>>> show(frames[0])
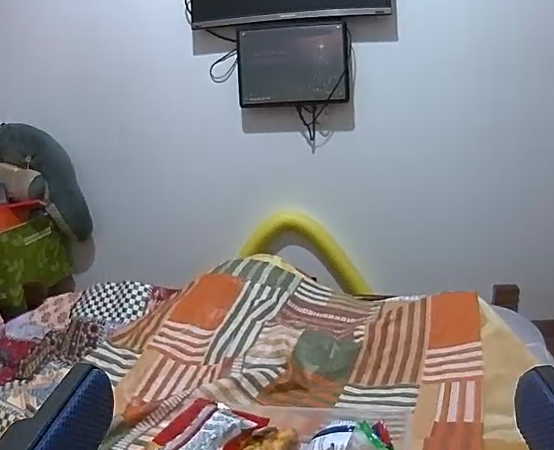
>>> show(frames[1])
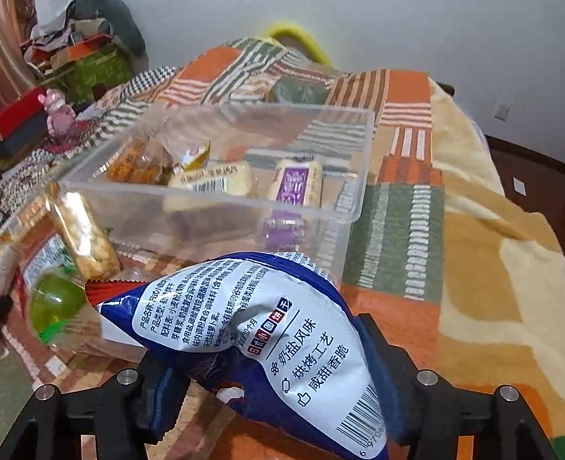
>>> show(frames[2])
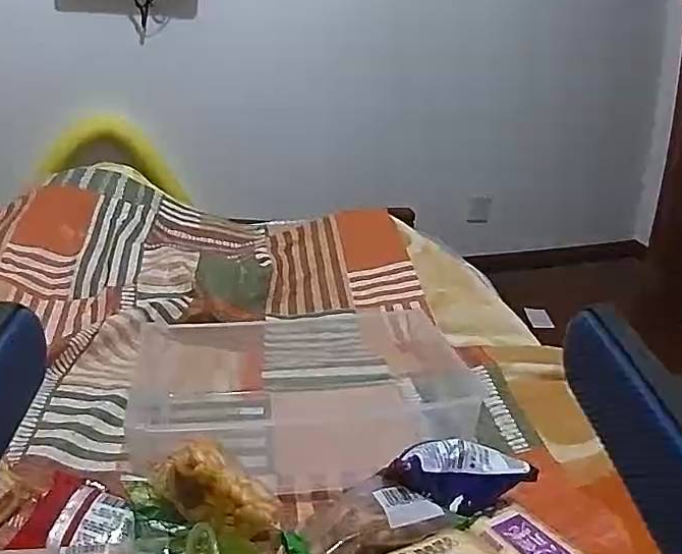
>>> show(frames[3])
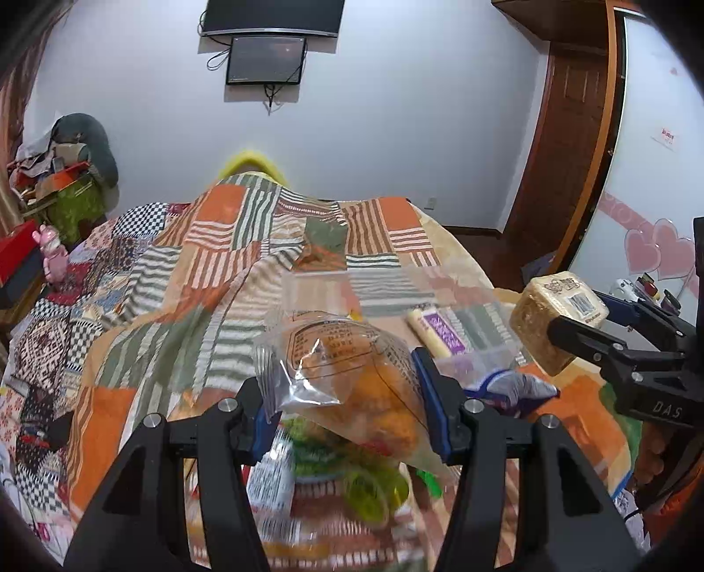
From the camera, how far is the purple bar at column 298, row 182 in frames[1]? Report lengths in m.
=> 0.25 meters from the camera.
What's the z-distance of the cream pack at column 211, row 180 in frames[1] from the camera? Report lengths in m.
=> Maybe 0.24 meters.
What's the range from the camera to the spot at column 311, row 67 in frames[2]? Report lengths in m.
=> The camera is 1.80 meters from the spot at column 311, row 67 in frames[2].
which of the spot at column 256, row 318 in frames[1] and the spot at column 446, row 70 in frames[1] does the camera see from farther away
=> It's the spot at column 446, row 70 in frames[1].
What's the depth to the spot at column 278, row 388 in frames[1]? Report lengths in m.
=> 0.08 meters.
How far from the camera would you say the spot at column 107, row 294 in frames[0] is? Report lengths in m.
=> 1.31 meters from the camera.
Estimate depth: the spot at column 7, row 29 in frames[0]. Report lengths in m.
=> 1.87 meters from the camera.
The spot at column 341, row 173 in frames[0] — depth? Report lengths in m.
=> It's 1.77 meters away.
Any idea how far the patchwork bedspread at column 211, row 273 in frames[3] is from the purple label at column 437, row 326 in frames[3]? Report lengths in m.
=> ~0.45 meters
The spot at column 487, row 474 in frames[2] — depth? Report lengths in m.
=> It's 0.40 meters away.
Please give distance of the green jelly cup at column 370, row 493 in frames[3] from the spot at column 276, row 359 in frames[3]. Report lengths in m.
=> Approximately 0.14 meters.
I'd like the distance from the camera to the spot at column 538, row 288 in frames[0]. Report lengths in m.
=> Its depth is about 1.73 meters.
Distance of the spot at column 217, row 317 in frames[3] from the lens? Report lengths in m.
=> Roughly 0.34 meters.
